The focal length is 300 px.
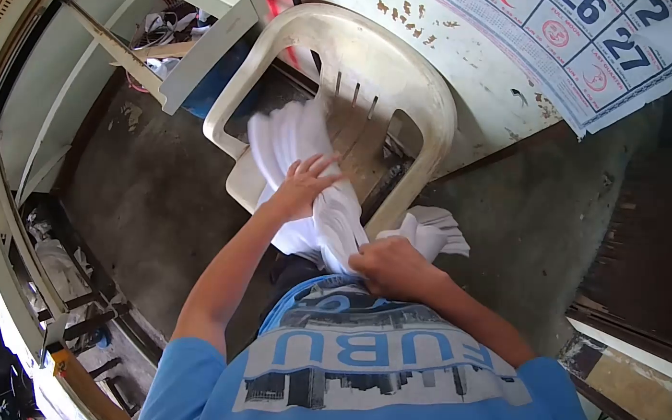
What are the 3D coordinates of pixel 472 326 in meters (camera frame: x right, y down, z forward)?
(0.172, 0.145, 0.321)

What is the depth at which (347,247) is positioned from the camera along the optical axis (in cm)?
44.2

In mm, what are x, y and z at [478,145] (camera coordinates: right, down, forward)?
(370, -166, 691)

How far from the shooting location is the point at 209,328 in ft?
1.043

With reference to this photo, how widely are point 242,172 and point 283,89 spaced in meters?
0.626

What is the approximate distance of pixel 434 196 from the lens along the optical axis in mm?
1285

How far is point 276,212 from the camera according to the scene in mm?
451

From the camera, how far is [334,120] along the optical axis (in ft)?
2.970

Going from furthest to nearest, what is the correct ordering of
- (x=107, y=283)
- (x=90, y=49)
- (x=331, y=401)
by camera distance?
(x=107, y=283) > (x=90, y=49) > (x=331, y=401)

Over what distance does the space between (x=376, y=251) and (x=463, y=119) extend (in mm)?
455

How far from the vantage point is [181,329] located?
0.293 meters

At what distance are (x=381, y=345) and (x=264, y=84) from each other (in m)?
1.405

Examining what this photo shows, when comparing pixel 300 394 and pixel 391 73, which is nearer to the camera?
pixel 300 394

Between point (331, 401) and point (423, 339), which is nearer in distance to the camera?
point (331, 401)

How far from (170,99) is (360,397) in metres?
0.628

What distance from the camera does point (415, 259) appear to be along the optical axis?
36.6 centimetres

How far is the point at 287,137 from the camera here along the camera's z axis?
27.90 inches

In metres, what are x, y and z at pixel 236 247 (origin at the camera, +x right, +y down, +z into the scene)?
(-0.142, 0.054, 0.401)

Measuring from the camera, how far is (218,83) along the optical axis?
0.932 m

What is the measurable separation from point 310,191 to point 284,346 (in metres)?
0.310

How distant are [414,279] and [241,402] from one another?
241 mm

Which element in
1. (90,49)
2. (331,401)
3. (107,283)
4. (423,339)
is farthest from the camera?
(107,283)
